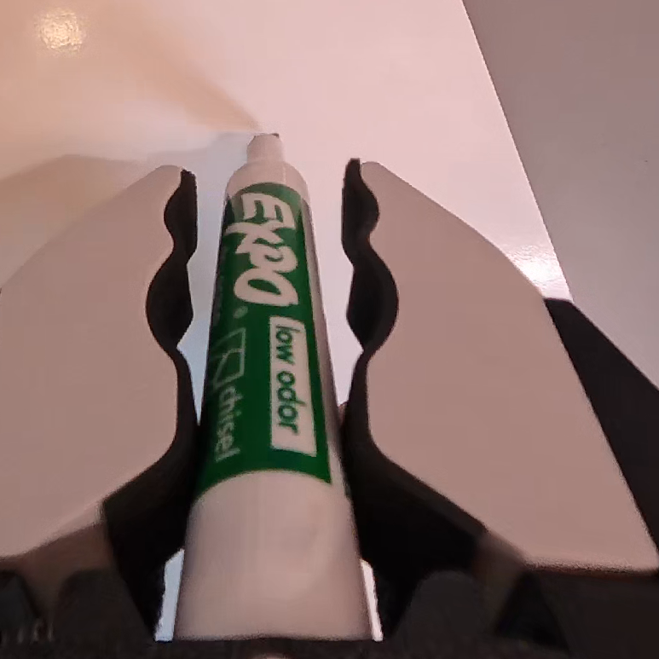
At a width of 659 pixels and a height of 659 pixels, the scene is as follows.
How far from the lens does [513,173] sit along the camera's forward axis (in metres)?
0.177

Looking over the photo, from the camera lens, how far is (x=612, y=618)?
0.065 m

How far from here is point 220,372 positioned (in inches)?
3.38

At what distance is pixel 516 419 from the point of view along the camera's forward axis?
0.081 metres

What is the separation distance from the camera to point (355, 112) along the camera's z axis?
6.49 inches

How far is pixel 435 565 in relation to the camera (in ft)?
0.244

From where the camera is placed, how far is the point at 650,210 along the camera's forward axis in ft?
0.618

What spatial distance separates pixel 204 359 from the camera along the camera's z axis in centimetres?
16.7
